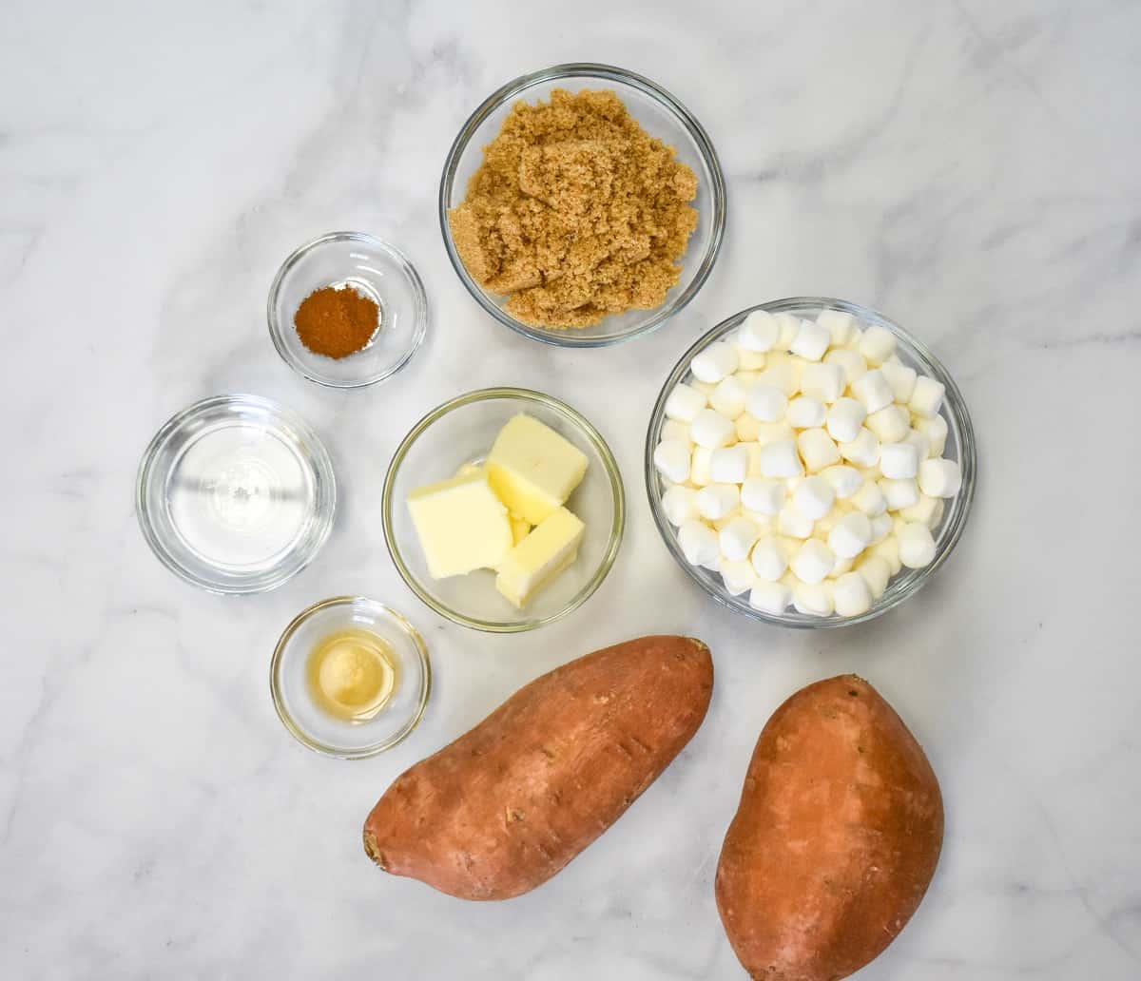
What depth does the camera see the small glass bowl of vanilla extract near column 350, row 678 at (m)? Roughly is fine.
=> Approximately 0.57 meters.
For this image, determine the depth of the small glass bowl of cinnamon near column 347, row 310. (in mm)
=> Approximately 570 millimeters.
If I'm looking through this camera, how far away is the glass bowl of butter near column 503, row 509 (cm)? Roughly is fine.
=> Approximately 55 centimeters.
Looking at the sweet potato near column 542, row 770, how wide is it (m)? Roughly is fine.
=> Approximately 0.06 meters.
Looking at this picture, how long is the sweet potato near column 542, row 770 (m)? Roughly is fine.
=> Approximately 0.14 meters.
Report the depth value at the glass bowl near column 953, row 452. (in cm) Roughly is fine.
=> Approximately 55 centimeters.
